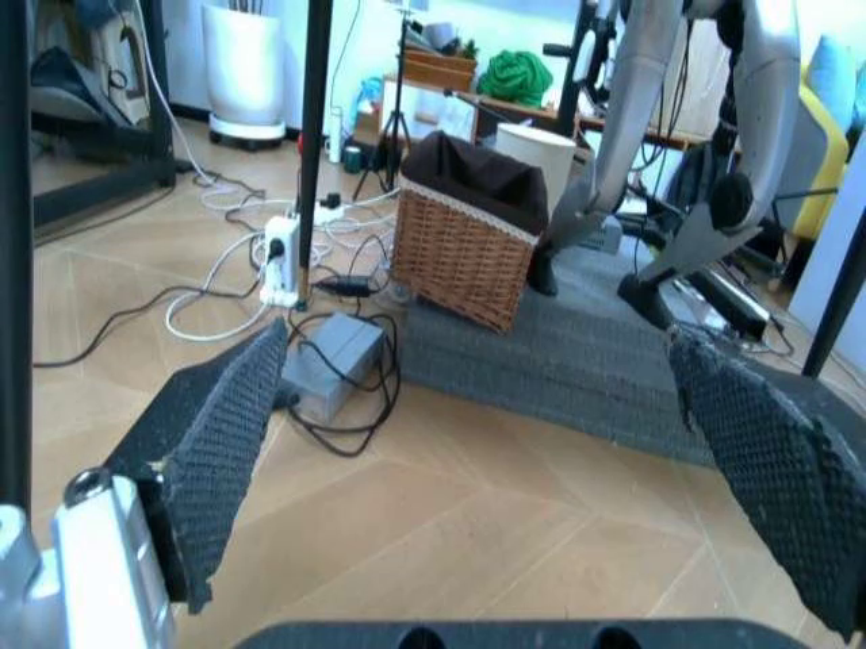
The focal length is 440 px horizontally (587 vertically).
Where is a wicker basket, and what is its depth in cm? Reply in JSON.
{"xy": [458, 256], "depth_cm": 94.7}
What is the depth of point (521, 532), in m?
0.731
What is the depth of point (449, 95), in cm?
207.0
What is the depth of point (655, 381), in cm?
92.7
